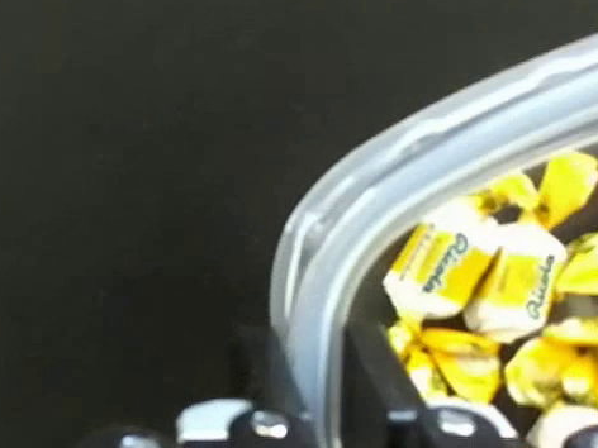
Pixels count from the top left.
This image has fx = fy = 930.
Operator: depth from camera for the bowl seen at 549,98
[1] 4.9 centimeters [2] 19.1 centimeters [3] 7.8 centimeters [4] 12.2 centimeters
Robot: 2
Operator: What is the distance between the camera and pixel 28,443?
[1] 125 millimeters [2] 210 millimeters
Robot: 2
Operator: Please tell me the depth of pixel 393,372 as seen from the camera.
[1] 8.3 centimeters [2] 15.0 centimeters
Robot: 2
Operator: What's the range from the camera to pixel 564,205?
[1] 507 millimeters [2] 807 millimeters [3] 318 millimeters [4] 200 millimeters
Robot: 4
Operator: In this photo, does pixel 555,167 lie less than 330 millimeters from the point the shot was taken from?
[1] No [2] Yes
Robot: 2
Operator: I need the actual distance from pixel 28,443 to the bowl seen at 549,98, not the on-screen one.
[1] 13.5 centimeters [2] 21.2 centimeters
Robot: 1
